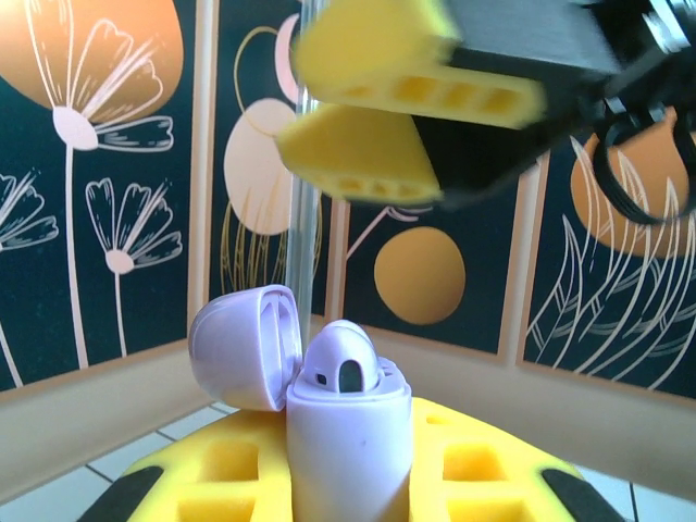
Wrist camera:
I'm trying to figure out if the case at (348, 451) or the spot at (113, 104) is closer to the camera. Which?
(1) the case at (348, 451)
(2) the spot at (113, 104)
1
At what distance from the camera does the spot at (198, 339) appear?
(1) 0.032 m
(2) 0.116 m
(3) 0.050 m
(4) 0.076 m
4
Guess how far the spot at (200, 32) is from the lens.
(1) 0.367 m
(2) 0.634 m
2
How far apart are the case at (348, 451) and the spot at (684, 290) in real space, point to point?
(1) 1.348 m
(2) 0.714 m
2
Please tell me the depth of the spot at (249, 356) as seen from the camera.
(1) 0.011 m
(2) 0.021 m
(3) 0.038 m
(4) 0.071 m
4
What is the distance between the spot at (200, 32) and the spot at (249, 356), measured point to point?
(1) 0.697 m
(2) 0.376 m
1
